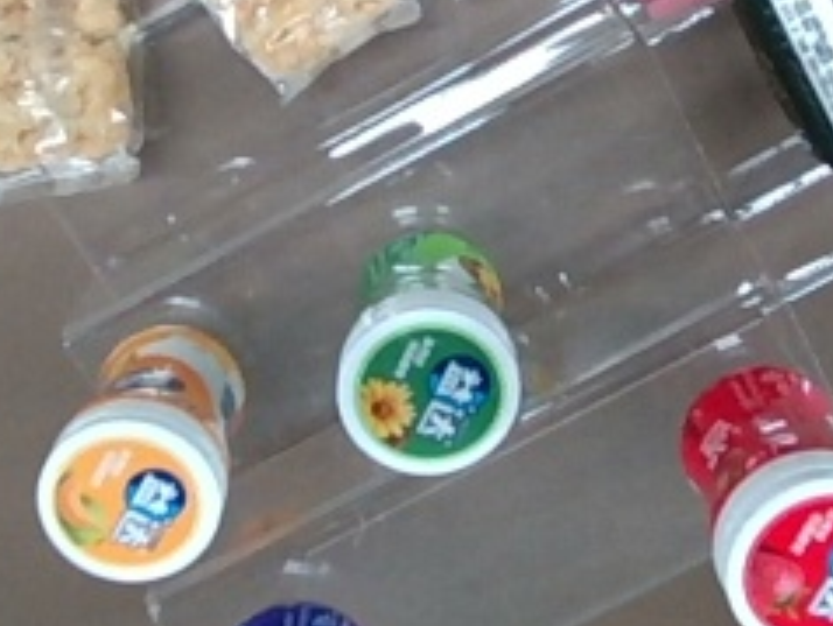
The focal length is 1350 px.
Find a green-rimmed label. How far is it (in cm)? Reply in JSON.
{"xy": [425, 382], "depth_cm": 40.4}
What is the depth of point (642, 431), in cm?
51.0
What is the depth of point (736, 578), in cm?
35.5
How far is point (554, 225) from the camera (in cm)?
56.2
